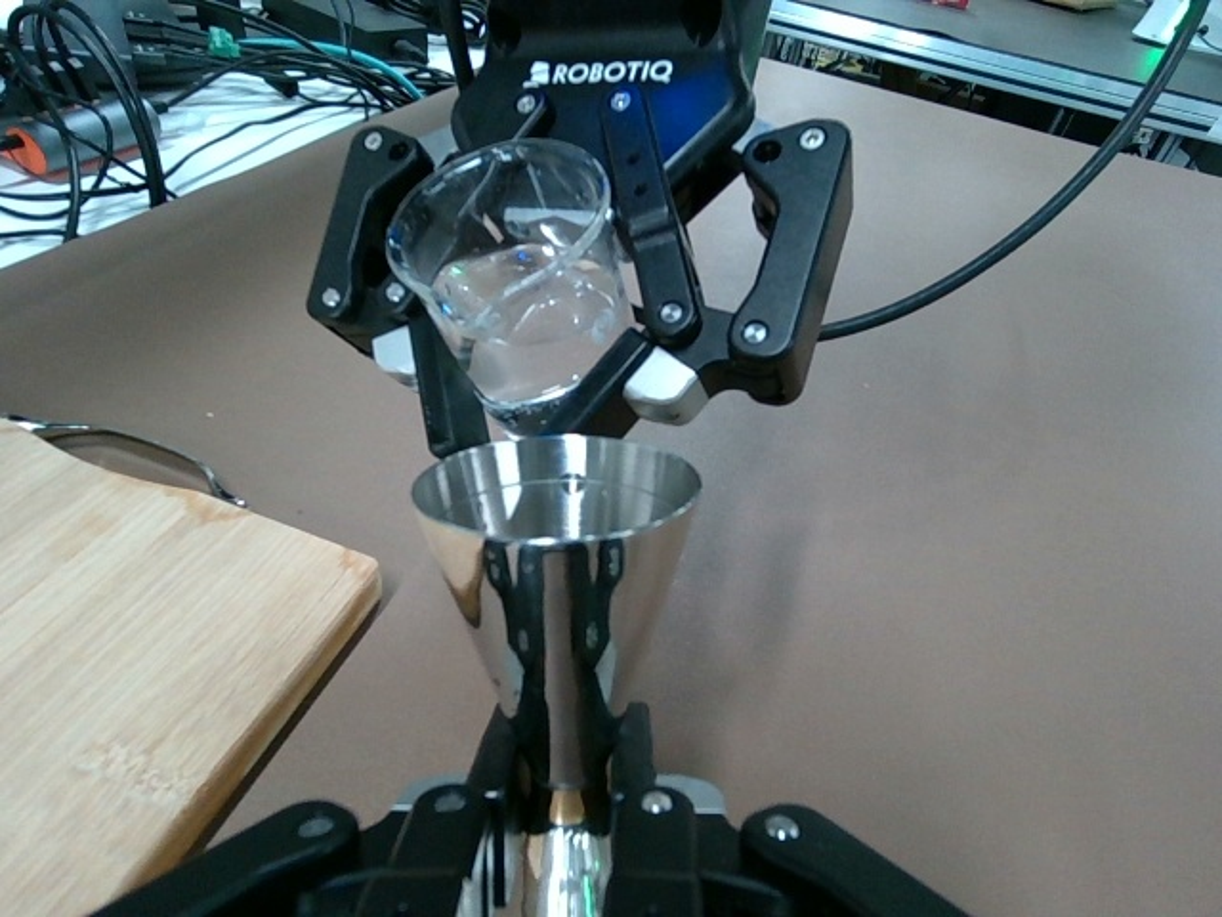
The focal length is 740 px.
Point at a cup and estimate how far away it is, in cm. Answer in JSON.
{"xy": [503, 239], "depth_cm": 16.8}
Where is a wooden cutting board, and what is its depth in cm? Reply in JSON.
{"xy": [172, 619], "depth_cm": 23.2}
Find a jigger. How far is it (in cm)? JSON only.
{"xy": [531, 505], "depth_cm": 14.3}
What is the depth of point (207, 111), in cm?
59.4
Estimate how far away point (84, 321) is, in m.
0.365
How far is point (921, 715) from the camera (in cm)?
27.1
